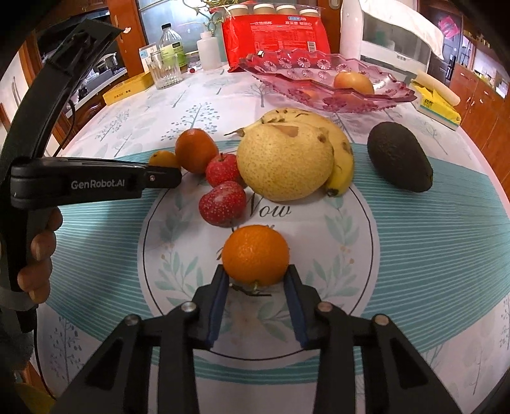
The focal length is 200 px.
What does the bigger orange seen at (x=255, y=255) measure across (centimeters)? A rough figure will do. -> around 4 cm
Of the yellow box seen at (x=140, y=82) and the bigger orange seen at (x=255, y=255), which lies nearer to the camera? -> the bigger orange
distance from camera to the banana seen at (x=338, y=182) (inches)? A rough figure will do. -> around 6 in
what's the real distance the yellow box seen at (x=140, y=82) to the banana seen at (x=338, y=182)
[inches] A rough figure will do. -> around 24 in
